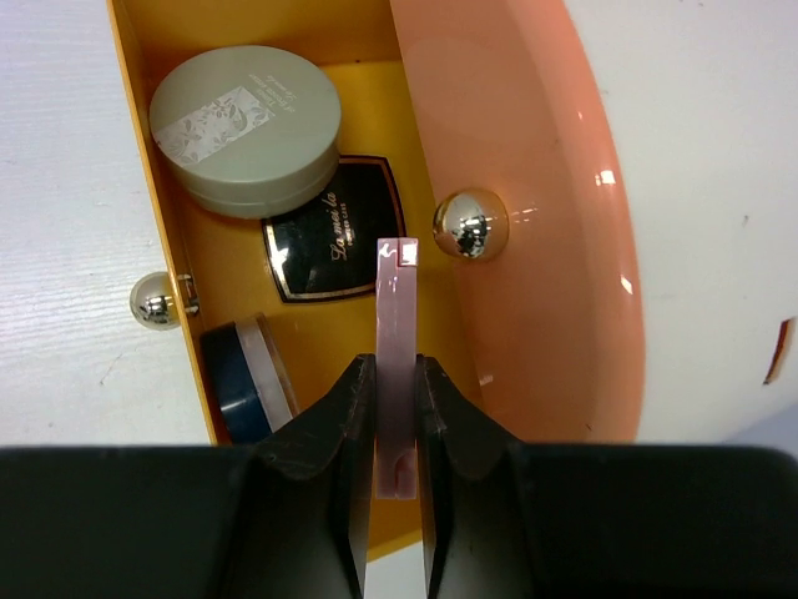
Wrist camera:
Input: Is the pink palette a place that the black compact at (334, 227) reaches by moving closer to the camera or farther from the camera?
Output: closer
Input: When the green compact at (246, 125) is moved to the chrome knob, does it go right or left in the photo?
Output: right
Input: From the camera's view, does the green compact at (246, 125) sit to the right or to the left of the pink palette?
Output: left
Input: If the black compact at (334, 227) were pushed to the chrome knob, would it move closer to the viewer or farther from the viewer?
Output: closer
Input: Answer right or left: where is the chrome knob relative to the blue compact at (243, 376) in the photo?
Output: right
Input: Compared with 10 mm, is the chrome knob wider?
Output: yes
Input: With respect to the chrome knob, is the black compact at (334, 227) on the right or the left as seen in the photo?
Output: left
